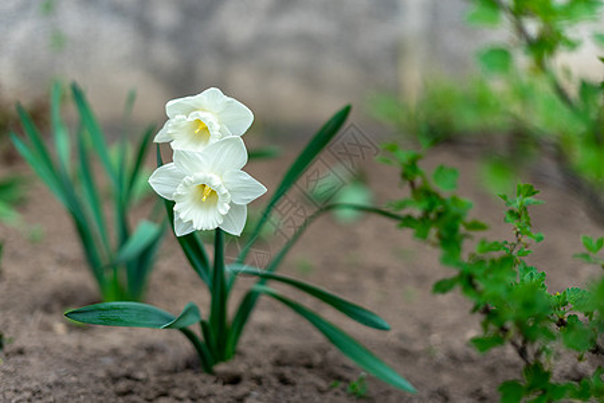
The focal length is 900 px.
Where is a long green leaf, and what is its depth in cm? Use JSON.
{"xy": [279, 259], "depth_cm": 82.2}
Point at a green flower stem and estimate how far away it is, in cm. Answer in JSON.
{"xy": [219, 296], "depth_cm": 76.5}
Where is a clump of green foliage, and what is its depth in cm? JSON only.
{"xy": [85, 194], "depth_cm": 95.7}
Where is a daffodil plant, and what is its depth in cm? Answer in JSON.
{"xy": [224, 210], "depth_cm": 66.1}
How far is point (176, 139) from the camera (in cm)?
67.9
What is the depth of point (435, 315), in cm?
102.2
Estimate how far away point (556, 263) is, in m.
1.13
